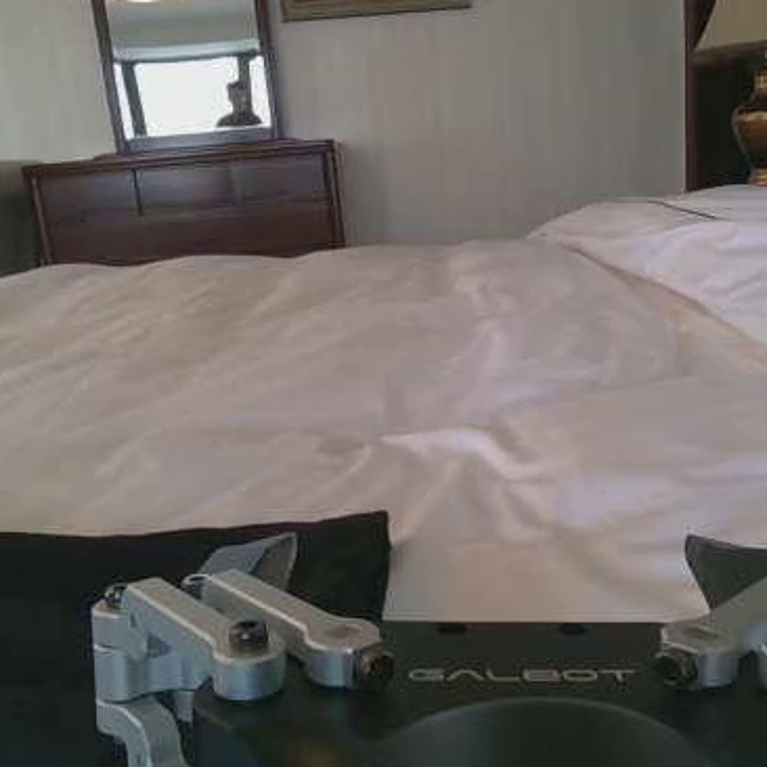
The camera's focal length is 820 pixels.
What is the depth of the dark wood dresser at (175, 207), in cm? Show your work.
True size ~ 114.9 cm
Opposite edges: (38, 219), (339, 193)
Apparent size = sqrt((339 - 38)**2 + (219 - 193)**2) = 302 px
Depth = focal length * true size / apparent size = 820 * 114.9 / 302 = 312.0 cm
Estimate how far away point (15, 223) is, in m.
3.173
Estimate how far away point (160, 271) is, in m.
1.461
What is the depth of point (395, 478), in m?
0.530
